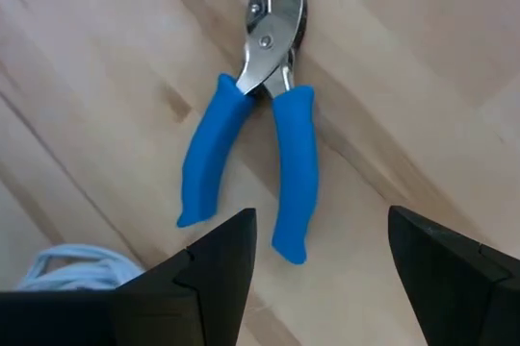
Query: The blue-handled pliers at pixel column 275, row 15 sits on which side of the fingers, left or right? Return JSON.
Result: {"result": "left"}
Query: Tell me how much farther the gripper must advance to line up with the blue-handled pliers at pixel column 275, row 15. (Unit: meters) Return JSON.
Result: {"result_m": 0.05}
